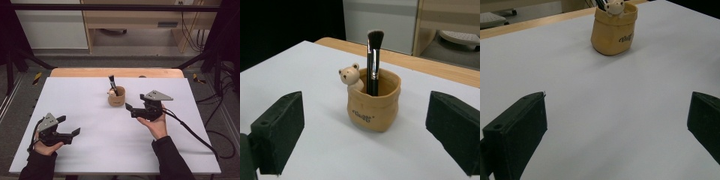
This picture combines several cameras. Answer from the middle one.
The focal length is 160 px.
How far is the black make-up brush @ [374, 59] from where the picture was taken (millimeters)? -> I'd say 248 millimeters.
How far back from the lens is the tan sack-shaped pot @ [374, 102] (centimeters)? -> Close to 21.7 centimeters.
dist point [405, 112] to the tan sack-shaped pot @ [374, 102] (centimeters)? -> approx 9.7 centimeters
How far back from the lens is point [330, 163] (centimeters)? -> About 22.6 centimeters.
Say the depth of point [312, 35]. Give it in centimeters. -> I'd estimate 138.0 centimeters.
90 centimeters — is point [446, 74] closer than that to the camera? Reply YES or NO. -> YES
